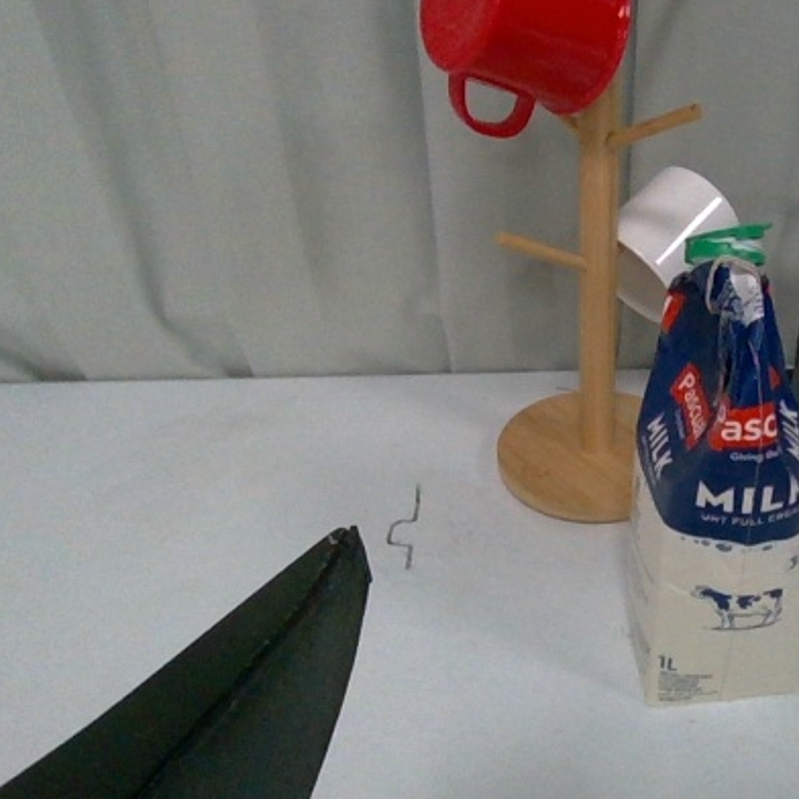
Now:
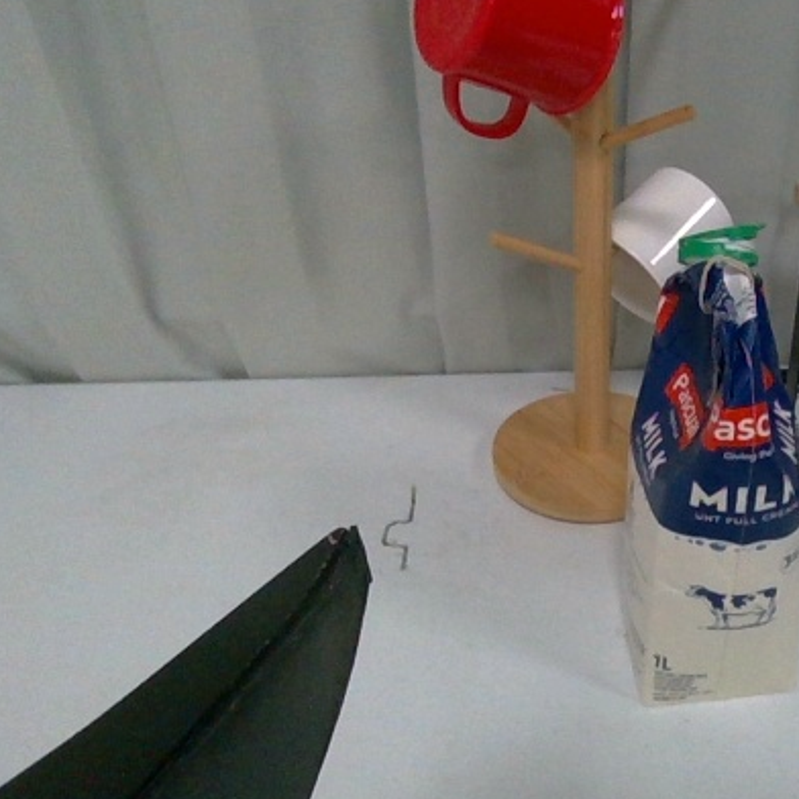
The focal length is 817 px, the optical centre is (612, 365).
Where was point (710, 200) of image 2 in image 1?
[716, 200]
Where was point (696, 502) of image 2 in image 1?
[702, 502]
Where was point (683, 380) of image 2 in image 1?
[689, 379]
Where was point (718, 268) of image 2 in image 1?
[725, 267]
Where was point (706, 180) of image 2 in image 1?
[712, 179]
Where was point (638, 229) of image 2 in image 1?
[644, 228]
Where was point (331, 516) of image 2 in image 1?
[334, 516]
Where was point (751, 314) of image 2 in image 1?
[758, 314]
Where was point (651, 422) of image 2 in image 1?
[657, 422]
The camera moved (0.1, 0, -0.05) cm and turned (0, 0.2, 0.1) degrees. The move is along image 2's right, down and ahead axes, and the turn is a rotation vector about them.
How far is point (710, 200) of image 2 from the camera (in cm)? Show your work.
In image 1: (716, 200)
Lens distortion: small
With the camera's turn undone = (716, 200) rotated by (0, -0.2, -0.1) degrees = (713, 200)
Disparity in x = 713 - 710 = 3 px, too small to triangulate
Estimated depth ≈ 47.2 cm
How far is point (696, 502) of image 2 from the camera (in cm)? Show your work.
In image 1: (702, 502)
Lens distortion: small
With the camera's turn undone = (702, 502) rotated by (0, -0.2, -0.1) degrees = (699, 502)
Disparity in x = 699 - 696 = 3 px, too small to triangulate
Estimated depth ≈ 30.8 cm
